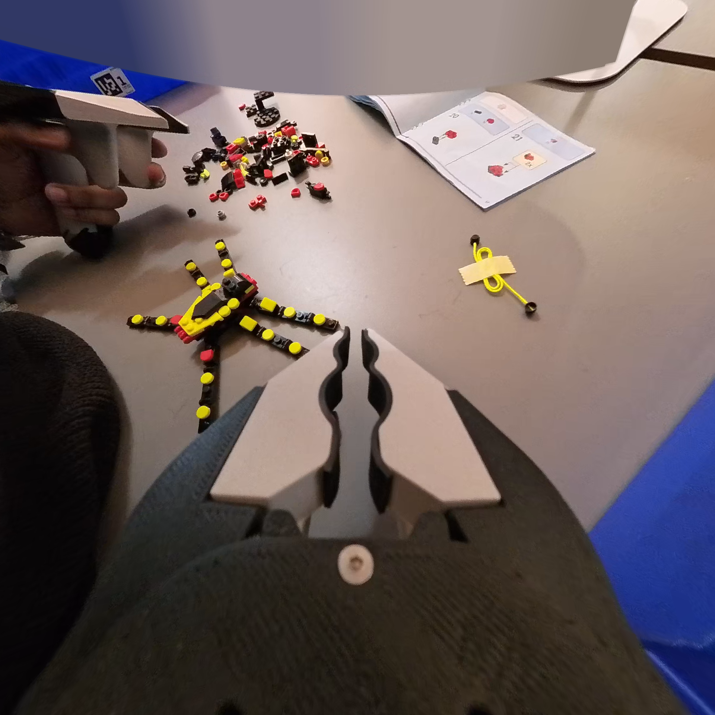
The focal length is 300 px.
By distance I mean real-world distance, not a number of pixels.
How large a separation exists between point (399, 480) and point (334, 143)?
13.68 inches

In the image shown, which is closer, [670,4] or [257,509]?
[257,509]

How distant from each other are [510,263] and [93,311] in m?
0.340

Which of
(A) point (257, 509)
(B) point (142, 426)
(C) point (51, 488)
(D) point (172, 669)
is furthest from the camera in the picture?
(B) point (142, 426)

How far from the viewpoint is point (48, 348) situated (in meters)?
0.207

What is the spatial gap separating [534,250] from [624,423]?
0.399 feet

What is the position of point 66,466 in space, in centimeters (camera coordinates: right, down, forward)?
(-16.6, 6.2, 17.1)

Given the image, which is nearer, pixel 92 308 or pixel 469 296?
pixel 469 296

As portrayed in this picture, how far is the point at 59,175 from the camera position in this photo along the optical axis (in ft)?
0.828

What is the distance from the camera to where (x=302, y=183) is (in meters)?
0.290

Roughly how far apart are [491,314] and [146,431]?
0.239 metres

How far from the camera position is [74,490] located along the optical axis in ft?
0.560

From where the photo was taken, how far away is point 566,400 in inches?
6.37

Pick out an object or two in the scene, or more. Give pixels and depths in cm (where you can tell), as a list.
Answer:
- blue bin [677,503]: 12.7 cm
- taped yellow string [491,270]

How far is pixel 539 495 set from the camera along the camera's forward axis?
64 millimetres

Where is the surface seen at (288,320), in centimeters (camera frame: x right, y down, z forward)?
(-5.1, -2.7, 22.0)

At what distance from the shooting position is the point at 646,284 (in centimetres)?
18.2

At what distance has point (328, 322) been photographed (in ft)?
0.674
